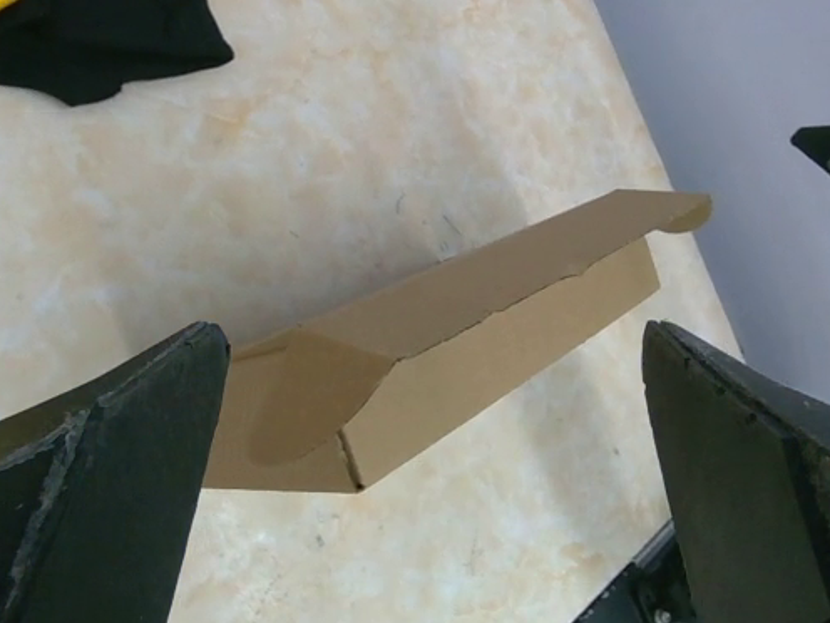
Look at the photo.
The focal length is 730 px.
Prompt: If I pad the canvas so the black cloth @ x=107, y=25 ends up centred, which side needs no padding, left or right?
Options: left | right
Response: right

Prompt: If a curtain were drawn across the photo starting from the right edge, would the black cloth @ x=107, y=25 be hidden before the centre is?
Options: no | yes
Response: no

